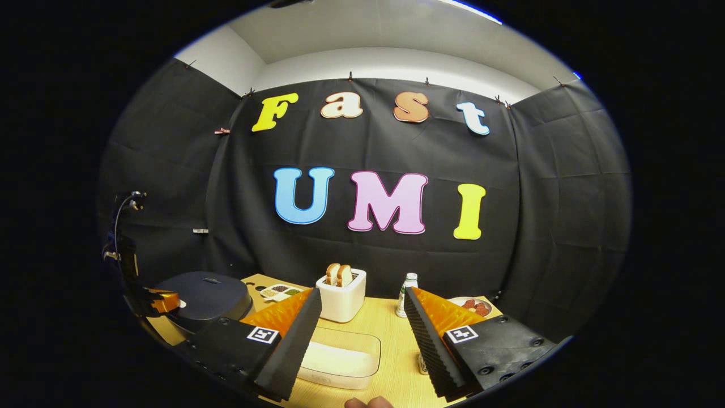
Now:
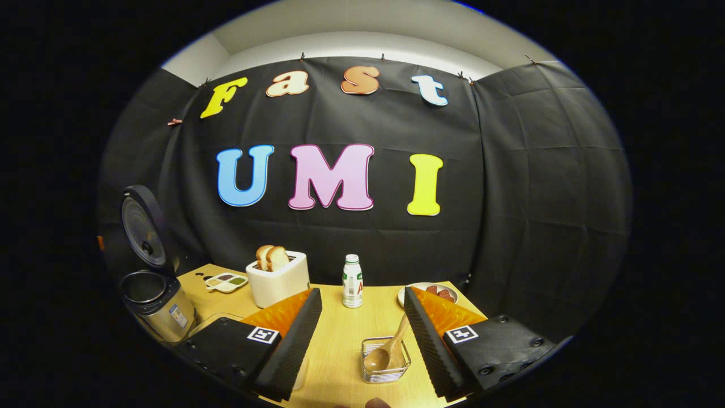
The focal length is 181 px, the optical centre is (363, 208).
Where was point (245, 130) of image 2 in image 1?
[303, 150]
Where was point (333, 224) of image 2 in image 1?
[388, 245]
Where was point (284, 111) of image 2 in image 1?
[341, 135]
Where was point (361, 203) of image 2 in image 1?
[415, 227]
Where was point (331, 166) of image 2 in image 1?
[389, 193]
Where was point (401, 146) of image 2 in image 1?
[450, 176]
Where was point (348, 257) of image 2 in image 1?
[408, 275]
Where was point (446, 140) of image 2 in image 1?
[488, 169]
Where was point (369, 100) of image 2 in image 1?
[420, 128]
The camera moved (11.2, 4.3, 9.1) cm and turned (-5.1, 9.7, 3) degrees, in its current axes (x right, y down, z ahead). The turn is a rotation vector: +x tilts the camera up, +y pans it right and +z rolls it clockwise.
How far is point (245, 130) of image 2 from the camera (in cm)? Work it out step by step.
In image 1: (303, 150)
Lens distortion: too large to triangulate
Depth by eye ≈ 67.4 cm
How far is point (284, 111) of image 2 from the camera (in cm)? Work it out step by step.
In image 1: (341, 135)
Lens distortion: too large to triangulate
Depth by eye ≈ 71.0 cm
